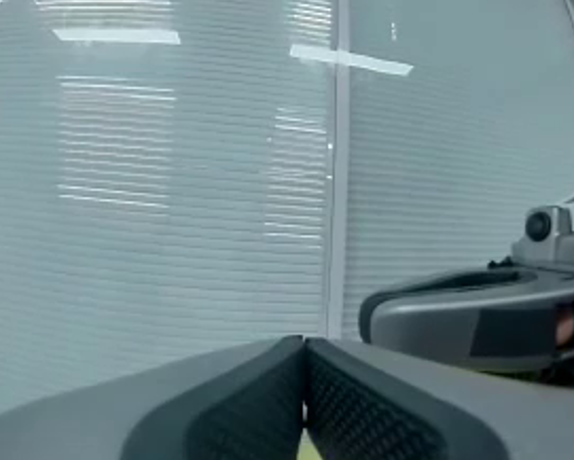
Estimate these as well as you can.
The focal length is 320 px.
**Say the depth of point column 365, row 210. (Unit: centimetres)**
About 77.4 cm.

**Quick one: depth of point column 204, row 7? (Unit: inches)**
That's 28.8 in.

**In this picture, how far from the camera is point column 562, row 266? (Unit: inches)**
Depth: 5.3 in.

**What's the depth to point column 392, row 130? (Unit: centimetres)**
It's roughly 79.2 cm from the lens.

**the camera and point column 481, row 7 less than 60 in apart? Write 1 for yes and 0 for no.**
1

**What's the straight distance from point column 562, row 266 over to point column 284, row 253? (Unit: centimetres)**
My estimate is 62.9 cm.

